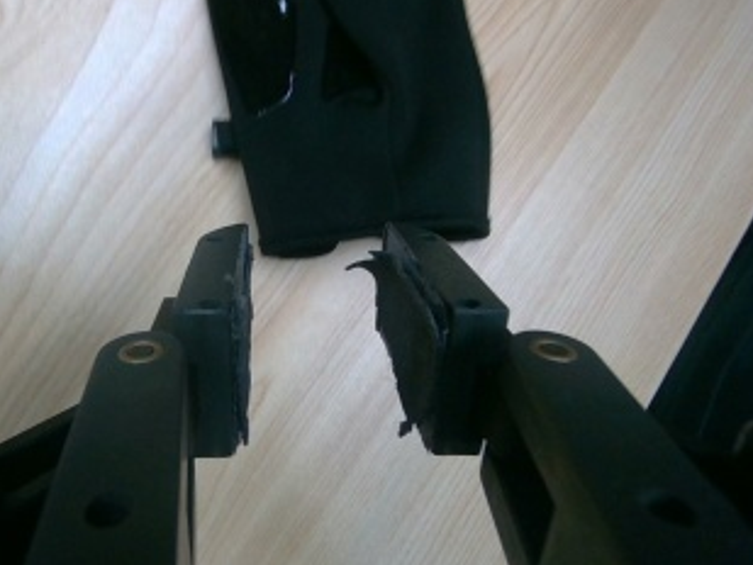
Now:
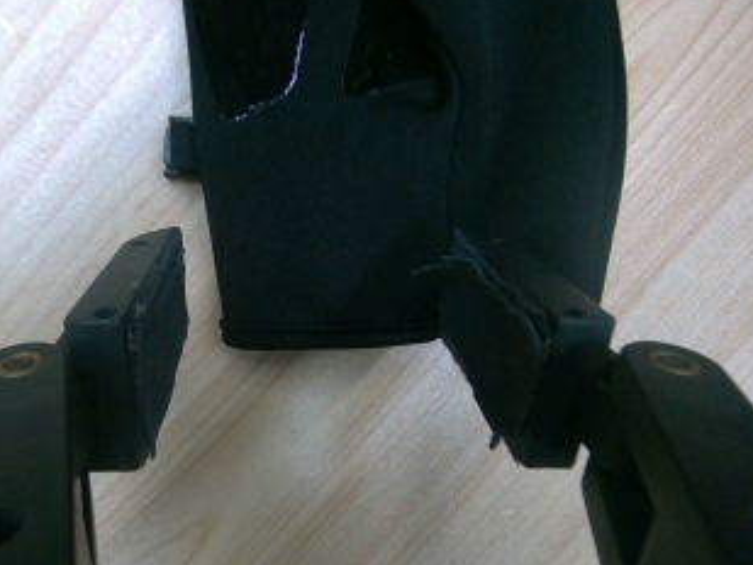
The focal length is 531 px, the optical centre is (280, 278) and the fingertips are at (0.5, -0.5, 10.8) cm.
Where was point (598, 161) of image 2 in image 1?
[476, 128]
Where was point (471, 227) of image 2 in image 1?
[407, 175]
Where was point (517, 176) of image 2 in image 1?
[431, 140]
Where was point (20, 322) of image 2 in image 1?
[129, 261]
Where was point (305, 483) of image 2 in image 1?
[326, 349]
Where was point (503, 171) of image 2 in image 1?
[422, 138]
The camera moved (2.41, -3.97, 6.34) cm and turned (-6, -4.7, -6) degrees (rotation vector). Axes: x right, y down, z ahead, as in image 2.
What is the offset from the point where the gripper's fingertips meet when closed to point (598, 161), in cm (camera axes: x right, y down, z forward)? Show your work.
In image 1: (476, 128)
Lens distortion: small
With the camera's turn undone = (476, 128) rotated by (6, 4.7, 6) degrees = (554, 85)
Disparity in y = 85 − 161 = -76 px
Pixels from centre = 85 − 278 = -193 px
Depth = (focal length × move down − pixels from centre × move ahead) / disparity = (531 × (-3.97) − (-193) × 6.34) / (-76) = (-2108.07 − (-1223.62)) / (-76) = -884.45 / (-76) = 11.6 cm
Right of the camera = (x − centre x) × depth / focal length = (598 − 280) × 11.6 / 531 = 6.9 cm
Down from the camera = (y − centre y) × depth / focal length = (161 − 278) × 11.6 / 531 = -2.6 cm
From the fingertips = (right, down, depth) − fingertips = (6.9, -2.6, 11.6) − (0.5, -0.5, 10.8) = (6.4, -2.1, 0.8) cm
Would the fingertips close on that exact spot? no
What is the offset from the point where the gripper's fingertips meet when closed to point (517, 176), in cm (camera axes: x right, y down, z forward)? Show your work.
In image 1: (431, 140)
Lens distortion: small
With the camera's turn undone = (431, 140) rotated by (6, 4.7, 6) degrees = (503, 94)
Disparity in y = 94 − 176 = -82 px
Pixels from centre = 94 − 278 = -184 px
Depth = (focal length × move down − pixels from centre × move ahead) / disparity = (531 × (-3.97) − (-184) × 6.34) / (-82) = (-2108.07 − (-1166.56)) / (-82) = -941.51 / (-82) = 11.5 cm
Right of the camera = (x − centre x) × depth / focal length = (517 − 280) × 11.5 / 531 = 5.1 cm
Down from the camera = (y − centre y) × depth / focal length = (176 − 278) × 11.5 / 531 = -2.2 cm
From the fingertips = (right, down, depth) − fingertips = (5.1, -2.2, 11.5) − (0.5, -0.5, 10.8) = (4.6, -1.7, 0.7) cm
Would the fingertips close on that exact spot? maybe
